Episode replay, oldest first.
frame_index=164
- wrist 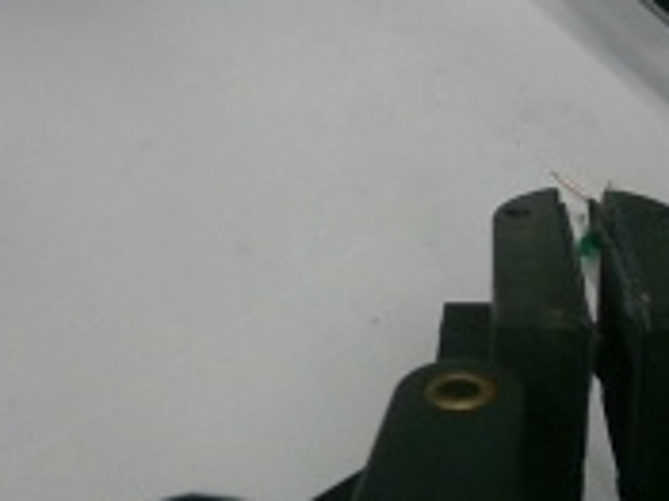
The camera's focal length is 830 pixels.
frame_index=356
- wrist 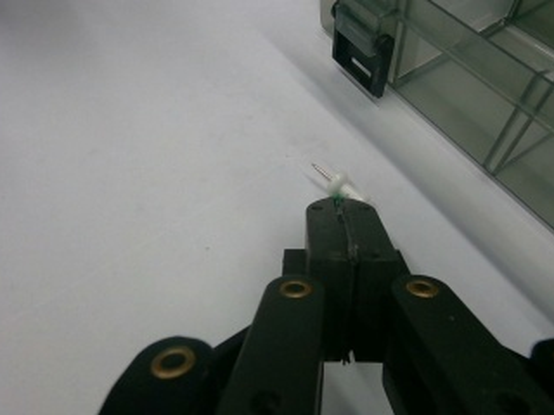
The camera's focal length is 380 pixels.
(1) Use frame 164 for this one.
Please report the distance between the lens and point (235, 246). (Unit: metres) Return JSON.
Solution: {"estimate_m": 0.154}
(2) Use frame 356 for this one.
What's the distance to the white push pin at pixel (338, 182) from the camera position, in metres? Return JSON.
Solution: {"estimate_m": 0.124}
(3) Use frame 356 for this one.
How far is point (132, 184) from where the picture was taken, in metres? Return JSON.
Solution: {"estimate_m": 0.136}
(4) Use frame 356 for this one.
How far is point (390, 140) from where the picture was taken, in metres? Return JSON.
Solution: {"estimate_m": 0.130}
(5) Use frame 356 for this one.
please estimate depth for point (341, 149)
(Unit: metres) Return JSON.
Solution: {"estimate_m": 0.131}
